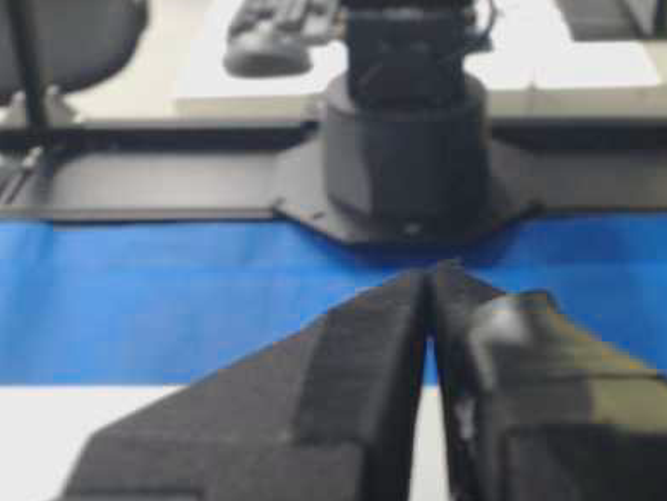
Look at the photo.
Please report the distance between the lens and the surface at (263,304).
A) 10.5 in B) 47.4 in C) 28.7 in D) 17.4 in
C
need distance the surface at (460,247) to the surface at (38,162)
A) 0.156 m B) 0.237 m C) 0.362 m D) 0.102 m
C
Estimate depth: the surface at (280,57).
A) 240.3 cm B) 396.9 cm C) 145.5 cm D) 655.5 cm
C
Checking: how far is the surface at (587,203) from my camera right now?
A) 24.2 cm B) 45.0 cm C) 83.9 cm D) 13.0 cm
C
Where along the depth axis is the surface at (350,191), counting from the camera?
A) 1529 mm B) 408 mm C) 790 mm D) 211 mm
C
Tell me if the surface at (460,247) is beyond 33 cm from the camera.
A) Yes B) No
A
